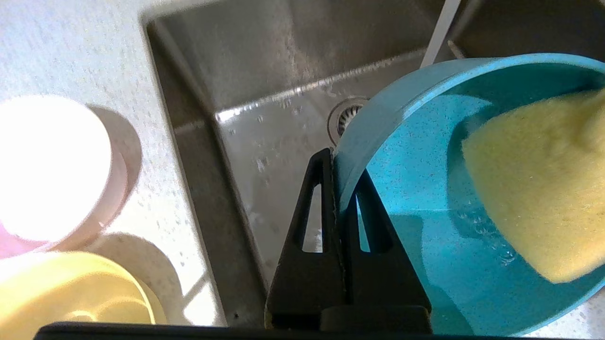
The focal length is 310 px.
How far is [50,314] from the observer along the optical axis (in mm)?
217

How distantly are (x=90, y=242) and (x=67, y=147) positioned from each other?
91mm

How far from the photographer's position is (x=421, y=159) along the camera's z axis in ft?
0.52

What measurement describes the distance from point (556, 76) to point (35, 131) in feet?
1.15

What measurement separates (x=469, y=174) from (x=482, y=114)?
0.03 m

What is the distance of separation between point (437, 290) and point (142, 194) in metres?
0.24

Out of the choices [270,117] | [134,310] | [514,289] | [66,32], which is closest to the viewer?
[514,289]

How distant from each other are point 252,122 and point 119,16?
8.69 inches

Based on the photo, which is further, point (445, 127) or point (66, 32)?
point (66, 32)

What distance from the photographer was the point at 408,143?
15.4cm

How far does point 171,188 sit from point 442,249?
0.22 meters

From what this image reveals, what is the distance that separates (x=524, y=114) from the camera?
0.13 metres

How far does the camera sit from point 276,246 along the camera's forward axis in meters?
0.45

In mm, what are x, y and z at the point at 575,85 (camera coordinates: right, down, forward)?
(104, -34, 116)

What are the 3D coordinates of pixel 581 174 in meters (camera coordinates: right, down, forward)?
(0.109, 0.000, 0.120)

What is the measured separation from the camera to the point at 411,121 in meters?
0.15

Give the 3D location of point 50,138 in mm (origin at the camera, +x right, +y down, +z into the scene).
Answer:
(-219, -32, 263)

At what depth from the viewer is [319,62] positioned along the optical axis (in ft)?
1.52

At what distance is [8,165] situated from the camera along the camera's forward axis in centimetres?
25.1

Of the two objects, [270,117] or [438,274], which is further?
[270,117]

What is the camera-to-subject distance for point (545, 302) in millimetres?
135

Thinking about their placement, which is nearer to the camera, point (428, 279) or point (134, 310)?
point (428, 279)

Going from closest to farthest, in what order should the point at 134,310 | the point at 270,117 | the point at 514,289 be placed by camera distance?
the point at 514,289 < the point at 134,310 < the point at 270,117
